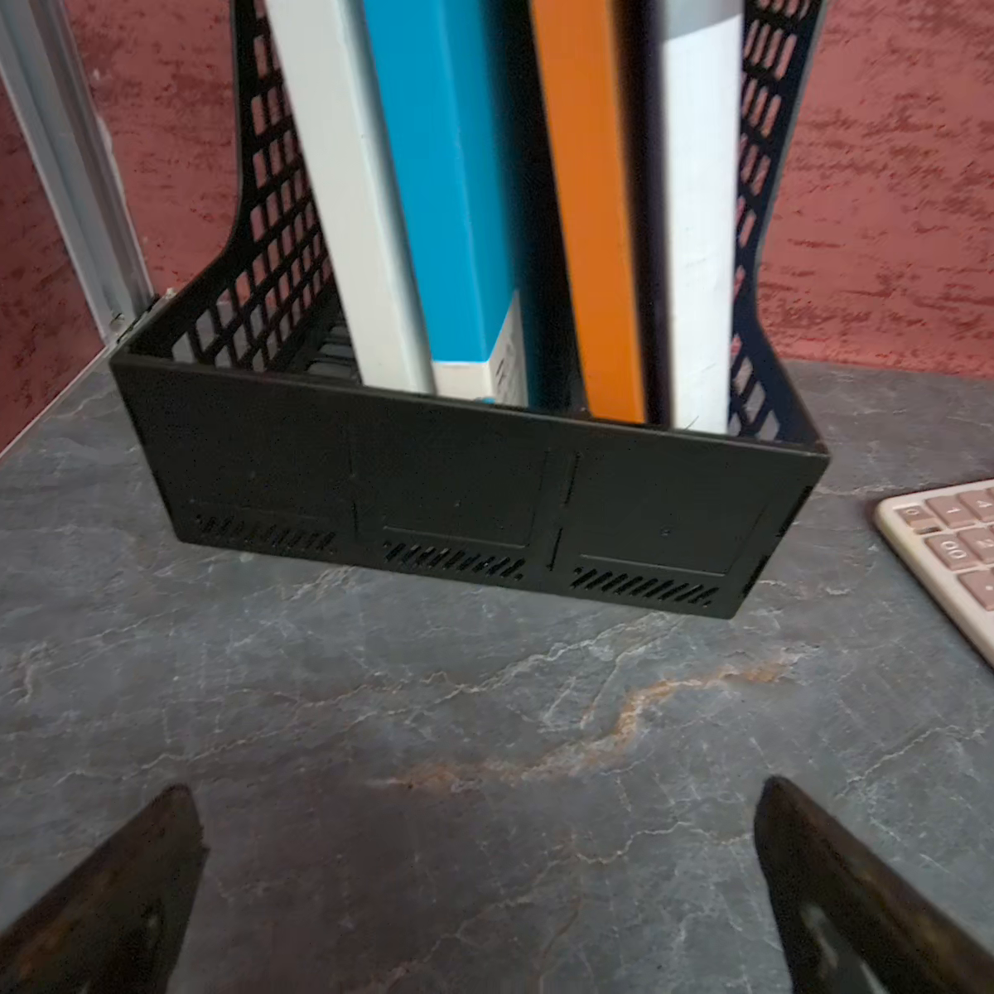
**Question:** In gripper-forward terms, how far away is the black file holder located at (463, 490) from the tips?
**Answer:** About 130mm.

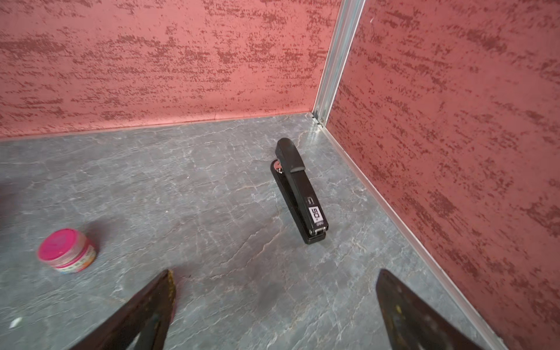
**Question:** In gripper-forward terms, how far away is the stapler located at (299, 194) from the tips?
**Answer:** About 165mm.

